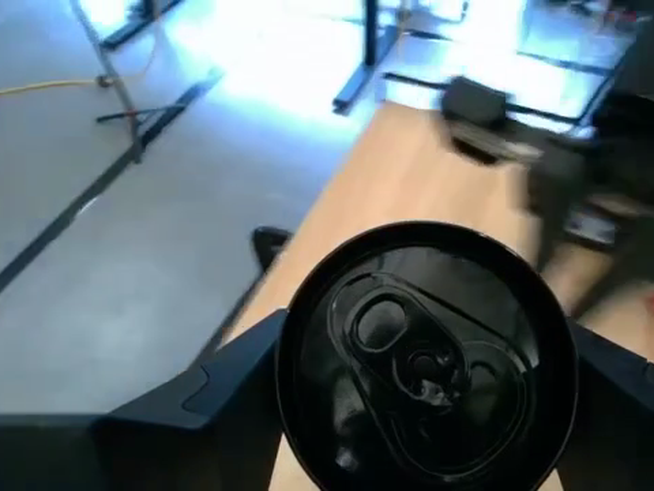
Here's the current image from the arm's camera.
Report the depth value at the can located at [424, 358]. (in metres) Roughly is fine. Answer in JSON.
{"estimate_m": 0.09}
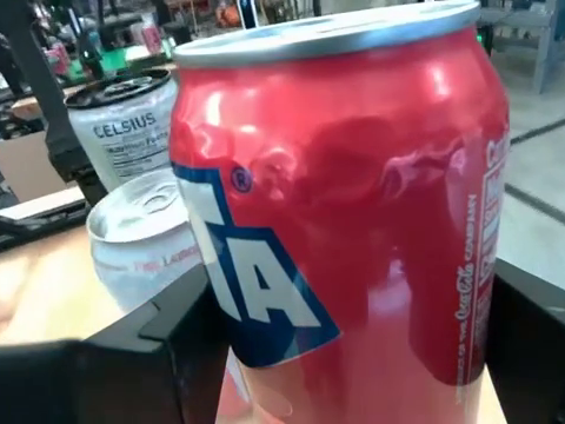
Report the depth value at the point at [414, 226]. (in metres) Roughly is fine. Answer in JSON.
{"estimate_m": 0.06}
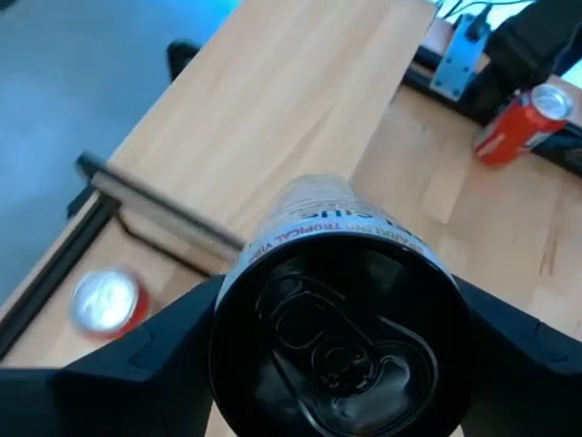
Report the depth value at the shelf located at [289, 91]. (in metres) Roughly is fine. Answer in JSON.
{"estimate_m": 0.40}
